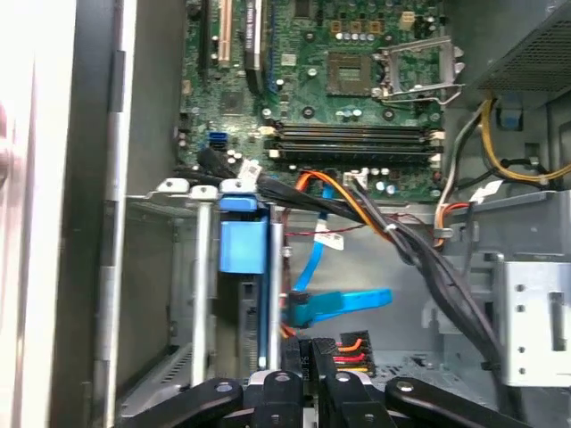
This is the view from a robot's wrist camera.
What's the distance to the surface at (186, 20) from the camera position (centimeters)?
33.6
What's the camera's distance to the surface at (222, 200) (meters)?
0.181
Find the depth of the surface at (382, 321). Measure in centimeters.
33.2
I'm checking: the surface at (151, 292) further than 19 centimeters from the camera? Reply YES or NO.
YES.
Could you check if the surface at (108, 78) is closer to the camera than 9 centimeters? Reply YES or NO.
NO.
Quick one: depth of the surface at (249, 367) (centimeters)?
18.2
